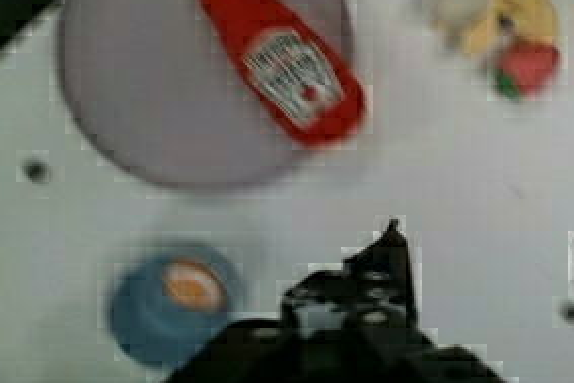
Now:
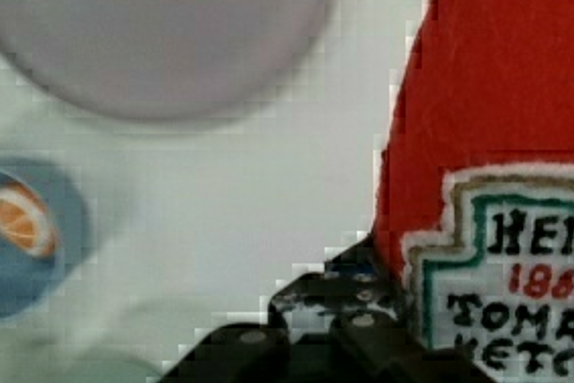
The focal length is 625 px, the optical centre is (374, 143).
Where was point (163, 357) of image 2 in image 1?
hidden
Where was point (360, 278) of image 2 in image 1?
on the gripper
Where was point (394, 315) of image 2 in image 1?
on the gripper
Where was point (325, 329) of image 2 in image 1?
on the gripper
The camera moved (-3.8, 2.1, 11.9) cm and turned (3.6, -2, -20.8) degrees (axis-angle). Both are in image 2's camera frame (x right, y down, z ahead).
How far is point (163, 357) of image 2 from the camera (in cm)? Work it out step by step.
In image 1: hidden, so can't triangulate
Estimated depth: about 40.1 cm
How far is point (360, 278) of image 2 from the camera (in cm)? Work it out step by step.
In image 1: it moves with the camera, so can't triangulate
Estimated depth: about 12.8 cm
